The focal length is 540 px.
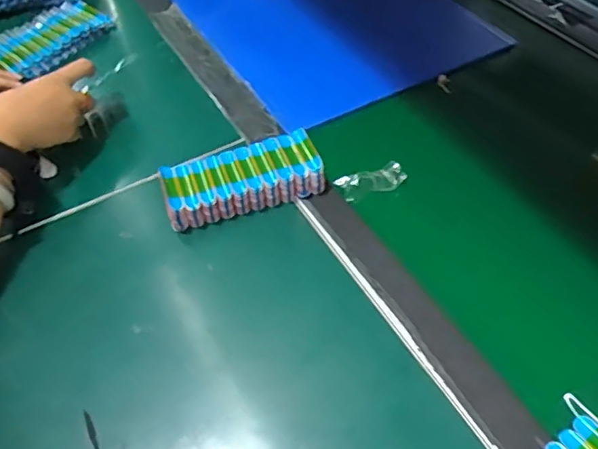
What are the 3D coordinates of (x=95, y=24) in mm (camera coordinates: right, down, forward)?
(-274, -270, 733)

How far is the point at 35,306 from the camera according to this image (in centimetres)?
47.9

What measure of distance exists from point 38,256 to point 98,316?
0.097m

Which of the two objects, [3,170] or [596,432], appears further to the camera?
[3,170]

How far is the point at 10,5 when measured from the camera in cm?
82.1

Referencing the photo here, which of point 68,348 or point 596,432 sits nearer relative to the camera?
point 596,432

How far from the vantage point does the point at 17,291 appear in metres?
0.482

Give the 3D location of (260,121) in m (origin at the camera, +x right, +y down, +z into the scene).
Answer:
(-0.044, -0.119, 0.628)

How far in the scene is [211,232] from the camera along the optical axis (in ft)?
1.733

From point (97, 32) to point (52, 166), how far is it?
0.259 metres

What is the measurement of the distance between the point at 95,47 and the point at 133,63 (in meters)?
0.122

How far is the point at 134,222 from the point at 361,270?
8.83 inches

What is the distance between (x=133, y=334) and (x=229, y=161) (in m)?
0.192

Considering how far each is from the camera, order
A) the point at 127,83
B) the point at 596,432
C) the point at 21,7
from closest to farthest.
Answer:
the point at 596,432, the point at 127,83, the point at 21,7

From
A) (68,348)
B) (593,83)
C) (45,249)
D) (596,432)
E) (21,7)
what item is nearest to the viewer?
(596,432)

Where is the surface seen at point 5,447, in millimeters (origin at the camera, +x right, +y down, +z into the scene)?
(-255, 194, 472)

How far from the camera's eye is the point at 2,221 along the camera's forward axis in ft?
1.661

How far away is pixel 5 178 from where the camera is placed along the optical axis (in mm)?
490

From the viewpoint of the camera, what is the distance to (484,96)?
70.4 cm

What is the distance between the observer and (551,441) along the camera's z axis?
14.98 inches

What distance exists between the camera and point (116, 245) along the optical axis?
1.689ft

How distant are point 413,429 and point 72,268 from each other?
0.328 meters
